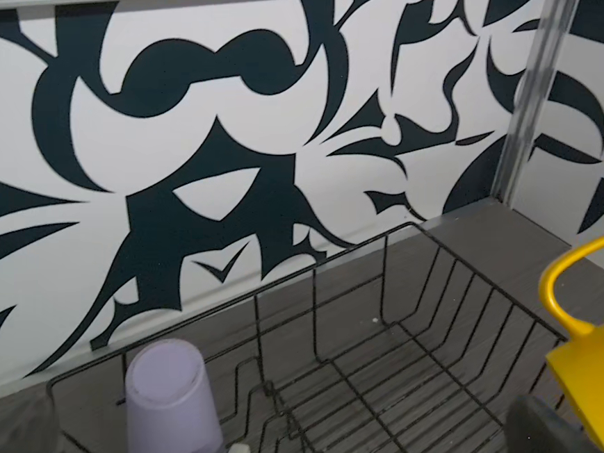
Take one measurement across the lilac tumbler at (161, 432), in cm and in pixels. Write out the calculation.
Real size ≈ 7.3 cm
Endpoints: (127, 434), (220, 430)
Size in the image = √((220 - 127)² + (434 - 430)²) = 93 px
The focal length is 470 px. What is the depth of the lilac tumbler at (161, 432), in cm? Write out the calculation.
Depth = focal length · real size / size in the image = 470 · 7.3 / 93 = 36.9 cm
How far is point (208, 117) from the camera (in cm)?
55.6
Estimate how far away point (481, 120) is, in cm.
82.7
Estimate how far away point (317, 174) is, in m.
0.687
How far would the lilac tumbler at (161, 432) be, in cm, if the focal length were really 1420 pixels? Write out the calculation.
Depth = focal length · real size / size in the image = 1420 · 7.3 / 93 = 111.5 cm
